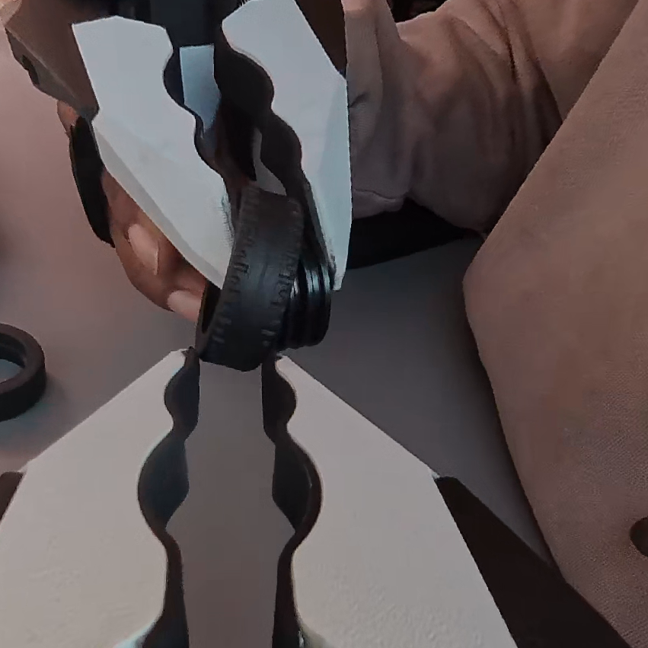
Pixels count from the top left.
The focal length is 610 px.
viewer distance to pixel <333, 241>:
149 mm
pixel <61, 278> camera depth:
283 mm
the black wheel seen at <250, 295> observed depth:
130 mm
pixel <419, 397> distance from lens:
285 mm
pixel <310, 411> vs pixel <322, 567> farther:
pixel <310, 411>
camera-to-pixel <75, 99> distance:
161 mm
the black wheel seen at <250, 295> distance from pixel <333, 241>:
29 mm
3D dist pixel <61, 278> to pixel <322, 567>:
247 mm
